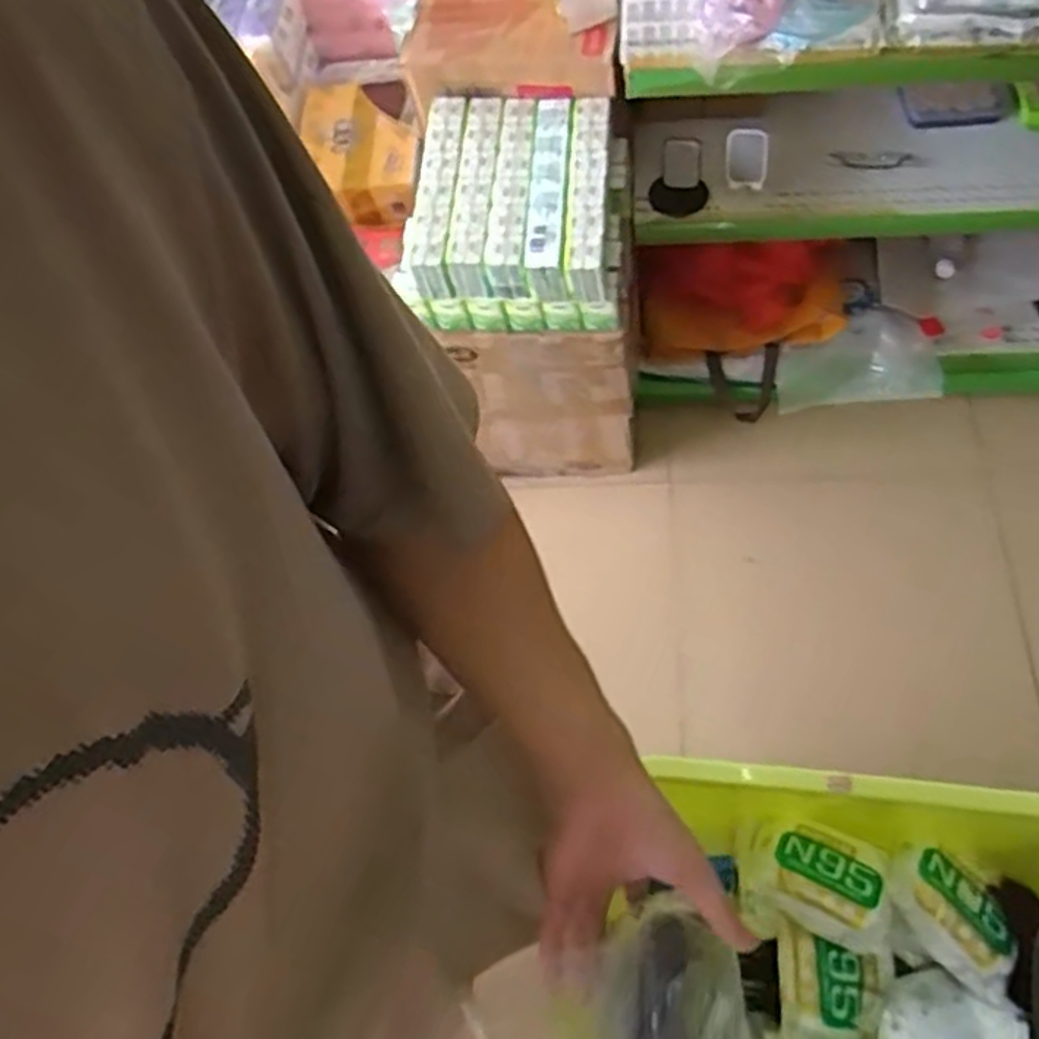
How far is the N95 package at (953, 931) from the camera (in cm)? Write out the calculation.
Opposite edges: (911, 845), (995, 999)
True size: about 17.2 cm
Size in pixels = sqrt((995 - 911)^2 + (999 - 845)^2) = 175 px
Focal length: about 860 px
Distance = focal length * true size / size in pixels = 860 * 17.2 / 175 = 84.5 cm
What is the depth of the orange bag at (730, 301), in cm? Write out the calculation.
Opposite edges: (640, 305), (844, 293)
True size: about 36.7 cm
Size in pixels = sqrt((844 - 640)^2 + (305 - 293)^2) = 204 px
Distance = focal length * true size / size in pixels = 860 * 36.7 / 204 = 154.7 cm
